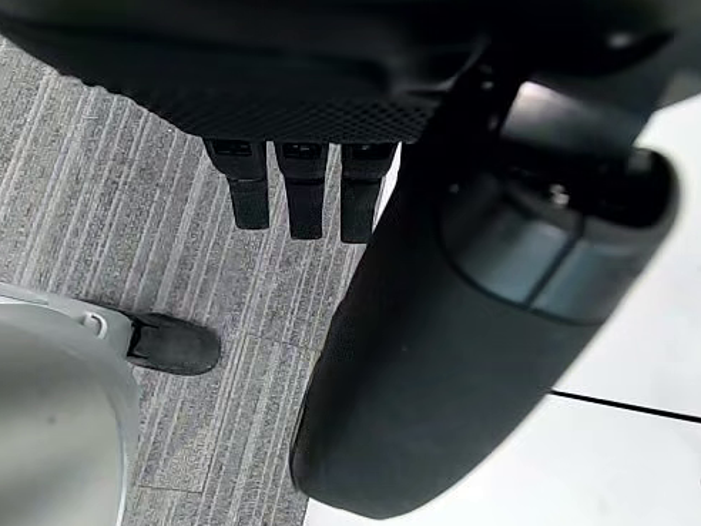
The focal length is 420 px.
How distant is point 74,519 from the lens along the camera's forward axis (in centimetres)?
14.1

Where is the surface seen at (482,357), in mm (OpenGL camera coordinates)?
(16, -11, -52)

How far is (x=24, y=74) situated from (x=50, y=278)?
25.9 cm

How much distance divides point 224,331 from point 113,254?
0.17 meters

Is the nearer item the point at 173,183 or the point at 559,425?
the point at 559,425

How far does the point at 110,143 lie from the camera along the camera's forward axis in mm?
542

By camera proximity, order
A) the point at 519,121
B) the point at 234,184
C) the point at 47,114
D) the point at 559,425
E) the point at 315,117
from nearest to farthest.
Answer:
1. the point at 519,121
2. the point at 315,117
3. the point at 234,184
4. the point at 559,425
5. the point at 47,114

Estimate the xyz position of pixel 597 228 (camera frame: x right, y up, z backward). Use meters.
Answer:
(0.024, 0.003, -0.043)

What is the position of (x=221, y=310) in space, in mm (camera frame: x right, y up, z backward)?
(-177, -64, -576)

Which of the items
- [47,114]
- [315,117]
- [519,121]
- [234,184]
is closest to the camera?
[519,121]

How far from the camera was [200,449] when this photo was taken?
21.61 inches

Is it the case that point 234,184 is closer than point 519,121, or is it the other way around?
point 519,121

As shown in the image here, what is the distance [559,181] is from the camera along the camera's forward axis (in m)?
0.04

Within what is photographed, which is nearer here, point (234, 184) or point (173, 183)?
point (234, 184)

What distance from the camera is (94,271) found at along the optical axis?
1.706 ft

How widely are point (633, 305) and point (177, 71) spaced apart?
307mm

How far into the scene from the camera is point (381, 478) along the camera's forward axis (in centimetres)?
6.8

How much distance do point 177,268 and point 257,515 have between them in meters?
0.35

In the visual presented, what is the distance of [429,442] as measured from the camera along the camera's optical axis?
6.2cm

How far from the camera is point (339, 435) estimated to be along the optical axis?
0.215 feet

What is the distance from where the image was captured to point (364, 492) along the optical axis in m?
0.07

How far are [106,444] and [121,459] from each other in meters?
0.02

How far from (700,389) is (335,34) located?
280 mm
